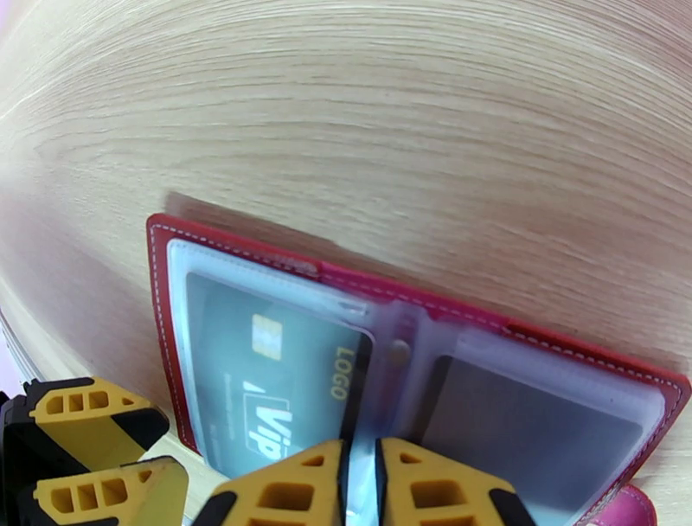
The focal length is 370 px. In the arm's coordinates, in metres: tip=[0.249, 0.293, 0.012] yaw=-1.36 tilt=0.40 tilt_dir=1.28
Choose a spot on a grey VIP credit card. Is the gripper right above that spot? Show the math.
Grey VIP credit card: at (251, 381)
Spot straight below the gripper: (367, 453)
Offset right in the image ≈ -0.033 m
Offset up in the image ≈ 0.017 m
Image right, in the arm's axes = (cos(yaw), sin(yaw)) = (cos(-1.36), sin(-1.36)) = (0.209, -0.978)
Image up, in the arm's axes = (-sin(yaw), cos(yaw)) = (0.978, 0.209)
Move = offset right × image right + offset up × image up = -0.033 × (0.209, -0.978) + 0.017 × (0.978, 0.209) = (0.010, 0.036) m
Target = tip + move = (0.249, 0.293) + (0.010, 0.036) = (0.259, 0.329) m
Length of the move = √(0.010² + 0.036²) = 0.037 m
Lined up (within 0.02 m)? 0.037 ≥ 0.02, so no
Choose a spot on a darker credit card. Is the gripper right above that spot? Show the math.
Darker credit card: at (536, 424)
Spot straight below the gripper: (367, 453)
Offset right in the image ≈ 0.041 m
Offset up in the image ≈ 0.018 m
Image right, in the arm's axes = (cos(yaw), sin(yaw)) = (cos(-1.36), sin(-1.36)) = (0.209, -0.978)
Image up, in the arm's axes = (-sin(yaw), cos(yaw)) = (0.978, 0.209)
Move = offset right × image right + offset up × image up = 0.041 × (0.209, -0.978) + 0.018 × (0.978, 0.209) = (0.026, -0.036) m
Target = tip + move = (0.249, 0.293) + (0.026, -0.036) = (0.275, 0.257) m
Length of the move = √(0.026² + (-0.036)²) = 0.044 m
Lined up (within 0.02 m)? 0.044 ≥ 0.02, so no
